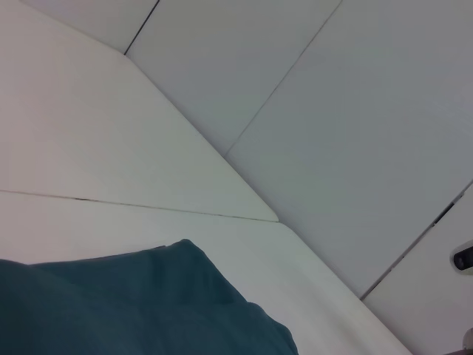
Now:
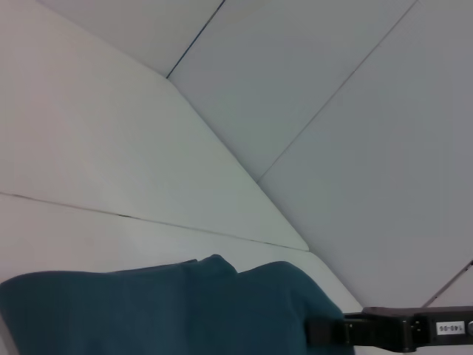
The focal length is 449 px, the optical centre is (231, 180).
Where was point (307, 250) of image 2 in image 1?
[277, 221]
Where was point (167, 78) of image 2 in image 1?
[125, 54]
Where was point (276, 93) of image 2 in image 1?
[237, 65]
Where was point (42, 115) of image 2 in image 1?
out of view
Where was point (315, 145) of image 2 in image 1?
[280, 115]
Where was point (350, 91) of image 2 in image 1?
[311, 58]
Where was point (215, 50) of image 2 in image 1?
[172, 23]
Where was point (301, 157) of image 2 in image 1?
[266, 128]
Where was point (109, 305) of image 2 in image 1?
[67, 295]
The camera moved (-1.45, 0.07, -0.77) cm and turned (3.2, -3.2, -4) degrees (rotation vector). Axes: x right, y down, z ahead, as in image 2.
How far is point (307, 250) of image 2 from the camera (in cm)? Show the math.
Match in image 1: (277, 221)
Lens distortion: small
Corrected for the turn = (277, 221) rotated by (-3.2, 3.2, 4) degrees = (299, 251)
Shift in x = 299 - 307 = -8 px, too small to triangulate
Depth ~ 80.6 cm
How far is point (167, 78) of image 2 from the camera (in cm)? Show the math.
Match in image 1: (125, 54)
Lens distortion: small
Corrected for the turn = (125, 54) rotated by (-3.2, 3.2, 4) degrees = (160, 76)
Shift in x = 160 - 167 = -7 px, too small to triangulate
Depth ~ 112.3 cm
